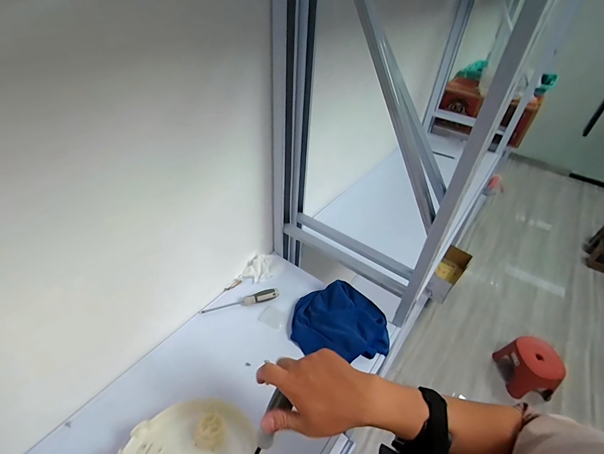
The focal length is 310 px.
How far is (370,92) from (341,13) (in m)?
0.13

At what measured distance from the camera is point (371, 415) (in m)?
0.36

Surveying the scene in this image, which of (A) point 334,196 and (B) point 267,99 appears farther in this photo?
(A) point 334,196

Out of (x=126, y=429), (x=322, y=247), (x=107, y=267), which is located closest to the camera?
(x=126, y=429)

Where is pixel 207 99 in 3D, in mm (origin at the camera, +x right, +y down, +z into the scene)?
(-203, -273, 667)

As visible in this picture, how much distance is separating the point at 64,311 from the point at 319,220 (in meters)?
0.62

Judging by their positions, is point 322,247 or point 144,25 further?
point 322,247

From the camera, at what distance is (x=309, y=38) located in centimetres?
61.9

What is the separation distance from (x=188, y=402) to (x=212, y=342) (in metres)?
0.14

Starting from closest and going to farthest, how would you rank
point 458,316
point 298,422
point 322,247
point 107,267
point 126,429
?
point 298,422 → point 126,429 → point 107,267 → point 322,247 → point 458,316

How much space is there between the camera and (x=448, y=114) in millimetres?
1827

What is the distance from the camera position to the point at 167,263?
770 millimetres

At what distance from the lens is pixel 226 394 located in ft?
2.00

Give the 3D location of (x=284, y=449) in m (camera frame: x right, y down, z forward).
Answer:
(-0.031, 0.386, 0.540)

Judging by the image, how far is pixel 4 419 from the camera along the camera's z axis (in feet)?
1.70

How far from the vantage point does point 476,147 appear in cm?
47.1

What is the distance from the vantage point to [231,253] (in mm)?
839

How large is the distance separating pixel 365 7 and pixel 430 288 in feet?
5.61

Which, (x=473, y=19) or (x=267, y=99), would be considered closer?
(x=267, y=99)

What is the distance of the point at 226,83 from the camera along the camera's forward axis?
2.121 ft

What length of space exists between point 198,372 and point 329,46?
688 mm

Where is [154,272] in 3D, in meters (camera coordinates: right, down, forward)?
(-0.356, 0.111, 0.753)

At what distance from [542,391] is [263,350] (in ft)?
5.47
